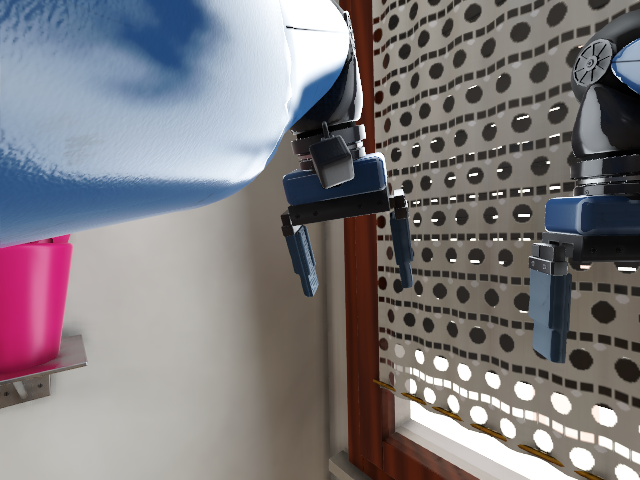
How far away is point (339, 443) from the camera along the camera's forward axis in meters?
0.820

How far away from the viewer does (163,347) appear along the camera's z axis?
582 millimetres

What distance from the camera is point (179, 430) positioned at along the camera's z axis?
0.599 m

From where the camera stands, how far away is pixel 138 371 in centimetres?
55.5

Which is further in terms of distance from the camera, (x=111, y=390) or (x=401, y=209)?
(x=111, y=390)

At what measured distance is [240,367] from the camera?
2.235 feet

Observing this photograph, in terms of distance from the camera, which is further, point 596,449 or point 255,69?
point 596,449

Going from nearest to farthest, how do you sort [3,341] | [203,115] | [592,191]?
[203,115]
[592,191]
[3,341]

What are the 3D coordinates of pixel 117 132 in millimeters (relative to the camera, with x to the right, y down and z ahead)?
(-25, -13, 38)

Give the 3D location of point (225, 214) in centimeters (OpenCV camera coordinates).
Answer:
(-20.2, -5.4, 66.0)

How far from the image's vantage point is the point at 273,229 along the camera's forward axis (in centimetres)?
73.6

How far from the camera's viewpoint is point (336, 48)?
6.96 inches

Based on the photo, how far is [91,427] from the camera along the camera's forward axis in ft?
1.677

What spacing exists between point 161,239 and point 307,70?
0.554 m

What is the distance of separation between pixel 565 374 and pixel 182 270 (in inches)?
24.98

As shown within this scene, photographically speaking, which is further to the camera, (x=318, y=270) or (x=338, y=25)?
(x=318, y=270)

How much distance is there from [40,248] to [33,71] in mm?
462

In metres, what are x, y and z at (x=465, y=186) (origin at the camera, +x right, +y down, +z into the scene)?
(0.235, -0.086, 0.499)

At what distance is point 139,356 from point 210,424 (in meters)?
0.214

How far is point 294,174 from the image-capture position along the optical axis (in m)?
0.287

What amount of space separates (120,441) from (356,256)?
559 mm

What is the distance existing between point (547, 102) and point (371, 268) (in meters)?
0.406

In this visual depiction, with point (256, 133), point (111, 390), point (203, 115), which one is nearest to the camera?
point (203, 115)
